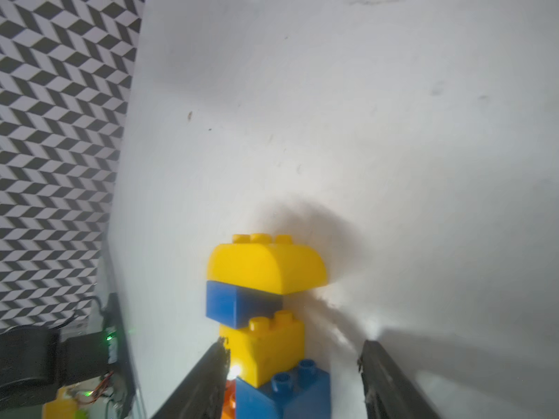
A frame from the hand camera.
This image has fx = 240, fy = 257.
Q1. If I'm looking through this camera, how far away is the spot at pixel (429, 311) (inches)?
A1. 3.1 inches

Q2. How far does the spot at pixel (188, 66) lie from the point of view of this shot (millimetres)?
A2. 228 millimetres

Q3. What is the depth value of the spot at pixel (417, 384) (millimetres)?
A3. 78 millimetres

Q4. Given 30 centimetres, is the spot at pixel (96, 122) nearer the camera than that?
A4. No

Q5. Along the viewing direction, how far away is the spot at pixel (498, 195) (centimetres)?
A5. 6.9 centimetres

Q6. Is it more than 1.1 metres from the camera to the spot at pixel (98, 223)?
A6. No

